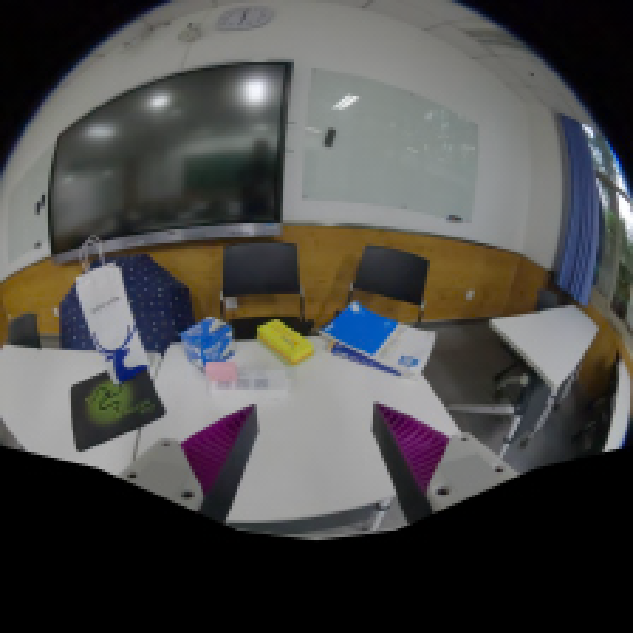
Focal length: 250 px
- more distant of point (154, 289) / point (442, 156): point (442, 156)
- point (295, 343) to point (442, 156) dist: 180.6 centimeters
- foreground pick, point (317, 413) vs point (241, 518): point (241, 518)
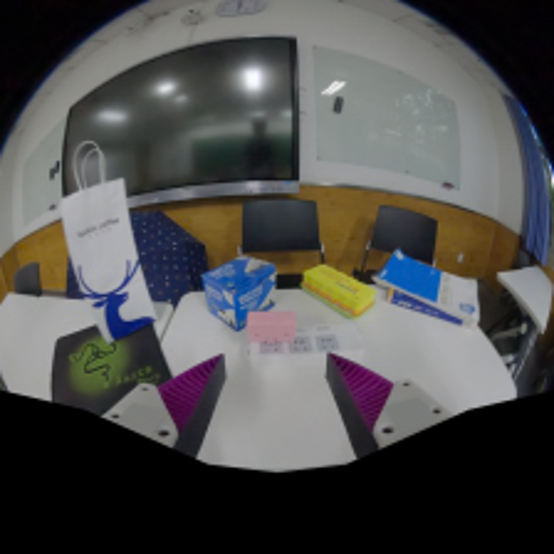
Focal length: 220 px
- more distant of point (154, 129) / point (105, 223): point (154, 129)
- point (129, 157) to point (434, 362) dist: 169.2 centimeters
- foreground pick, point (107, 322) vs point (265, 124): point (107, 322)
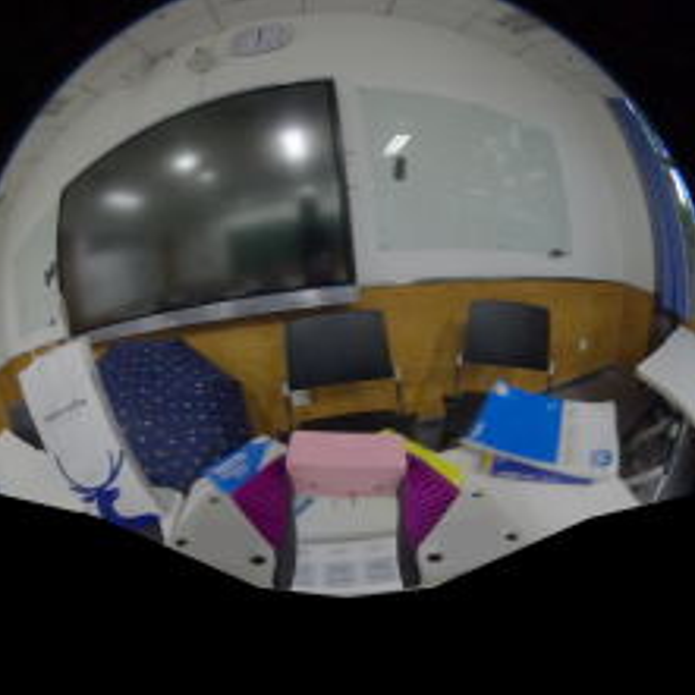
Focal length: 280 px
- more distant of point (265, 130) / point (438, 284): point (438, 284)
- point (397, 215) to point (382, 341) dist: 63.7 centimeters
